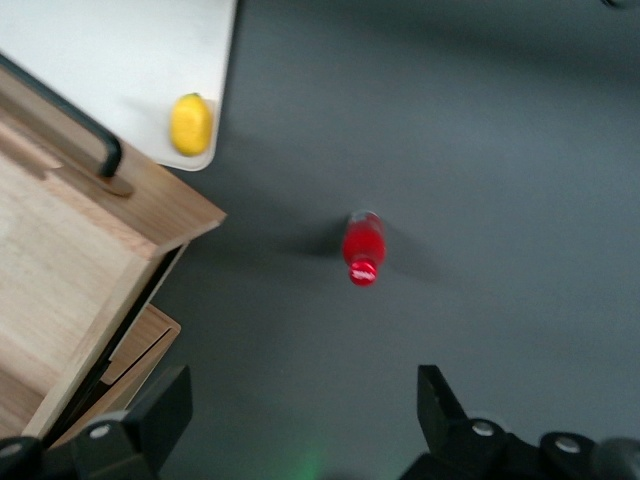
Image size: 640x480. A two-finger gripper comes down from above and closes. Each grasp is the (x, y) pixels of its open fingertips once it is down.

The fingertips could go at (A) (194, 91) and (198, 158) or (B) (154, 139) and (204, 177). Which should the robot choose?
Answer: A

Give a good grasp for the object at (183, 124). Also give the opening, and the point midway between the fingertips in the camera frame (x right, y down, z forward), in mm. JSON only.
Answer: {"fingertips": [[168, 108], [222, 144]], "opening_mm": 88, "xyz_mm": [-180, -160, 538]}

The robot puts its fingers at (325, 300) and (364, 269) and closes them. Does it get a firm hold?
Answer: No

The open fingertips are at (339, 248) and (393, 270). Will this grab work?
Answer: Yes

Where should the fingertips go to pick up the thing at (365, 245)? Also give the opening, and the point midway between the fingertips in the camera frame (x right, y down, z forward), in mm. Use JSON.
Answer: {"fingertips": [[340, 258], [390, 257]], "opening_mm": 54, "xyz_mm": [44, 19, 418]}

